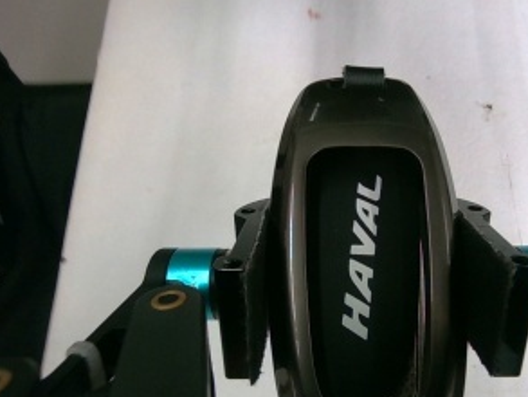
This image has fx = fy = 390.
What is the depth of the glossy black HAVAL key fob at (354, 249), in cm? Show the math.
Actual size ≈ 3.6 cm
Edge pixels: (269, 249), (451, 249)
Size in pixels = 451 − 269 = 182 px
Distance = focal length × actual size ÷ size in pixels = 390 × 3.6 ÷ 182 = 7.7 cm
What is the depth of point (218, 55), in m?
0.267
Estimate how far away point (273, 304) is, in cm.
8.2
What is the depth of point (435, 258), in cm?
7.6
